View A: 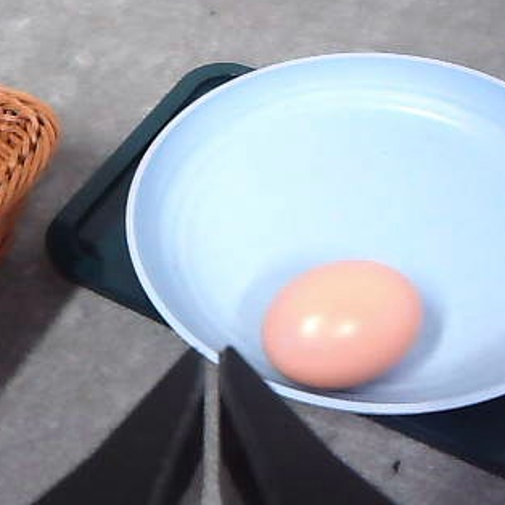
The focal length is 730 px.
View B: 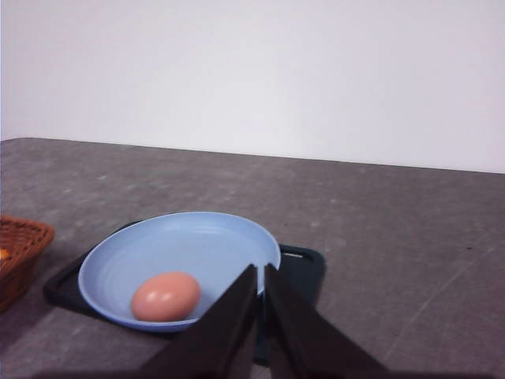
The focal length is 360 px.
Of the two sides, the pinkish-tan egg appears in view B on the left.
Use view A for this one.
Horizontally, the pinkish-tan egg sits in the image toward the right.
